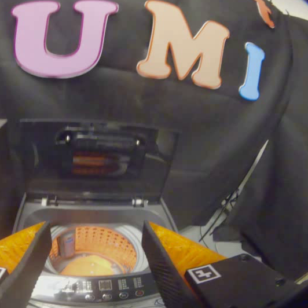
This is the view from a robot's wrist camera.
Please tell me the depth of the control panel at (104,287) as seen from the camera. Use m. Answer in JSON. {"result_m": 0.251}
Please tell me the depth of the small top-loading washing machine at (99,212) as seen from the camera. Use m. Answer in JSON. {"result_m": 0.420}
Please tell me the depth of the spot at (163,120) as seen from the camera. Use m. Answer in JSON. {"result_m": 0.623}
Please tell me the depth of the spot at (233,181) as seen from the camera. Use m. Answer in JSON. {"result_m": 0.978}
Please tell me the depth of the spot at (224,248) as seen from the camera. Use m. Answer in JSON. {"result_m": 1.166}
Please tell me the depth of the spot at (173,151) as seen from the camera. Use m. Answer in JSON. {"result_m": 0.454}
